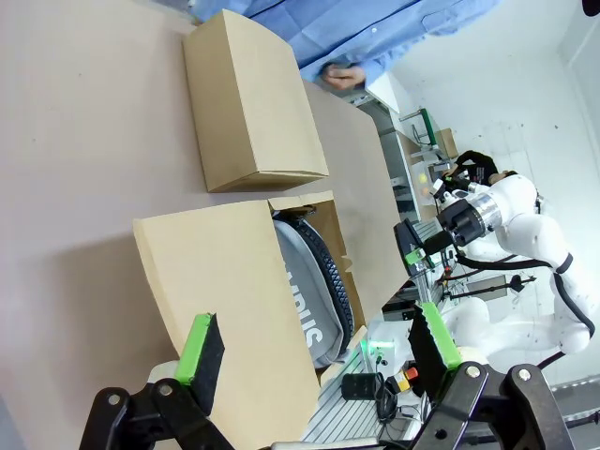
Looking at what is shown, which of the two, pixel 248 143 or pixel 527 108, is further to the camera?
pixel 527 108

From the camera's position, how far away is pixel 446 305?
2.300 metres

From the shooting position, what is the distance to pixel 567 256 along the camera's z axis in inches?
21.45

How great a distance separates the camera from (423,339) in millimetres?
119

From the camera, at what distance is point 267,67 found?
44.1 cm

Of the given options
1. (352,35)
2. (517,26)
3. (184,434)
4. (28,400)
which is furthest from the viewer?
(517,26)

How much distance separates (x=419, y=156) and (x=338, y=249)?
6.219 ft

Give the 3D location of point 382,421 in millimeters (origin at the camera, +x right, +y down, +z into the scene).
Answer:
(288, 671, 1040)

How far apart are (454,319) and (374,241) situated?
0.348 metres

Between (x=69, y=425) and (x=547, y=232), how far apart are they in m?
0.794

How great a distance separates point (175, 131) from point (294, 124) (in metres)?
0.169

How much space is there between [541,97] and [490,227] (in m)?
2.817

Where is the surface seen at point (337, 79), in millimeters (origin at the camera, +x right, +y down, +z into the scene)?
(96, -381, 799)

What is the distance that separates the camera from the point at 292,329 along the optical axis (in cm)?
36.8

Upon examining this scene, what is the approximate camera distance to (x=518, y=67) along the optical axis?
2465mm

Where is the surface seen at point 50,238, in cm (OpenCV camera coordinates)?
(-22.4, 0.8, 24.8)

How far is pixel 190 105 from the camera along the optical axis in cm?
42.6

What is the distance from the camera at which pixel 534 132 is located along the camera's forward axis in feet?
8.216

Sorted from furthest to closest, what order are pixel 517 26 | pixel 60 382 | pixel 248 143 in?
1. pixel 517 26
2. pixel 248 143
3. pixel 60 382

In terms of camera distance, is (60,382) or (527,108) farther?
(527,108)

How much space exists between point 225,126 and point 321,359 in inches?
12.49

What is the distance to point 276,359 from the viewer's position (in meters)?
0.314

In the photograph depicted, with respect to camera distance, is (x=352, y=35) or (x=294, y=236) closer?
(x=294, y=236)
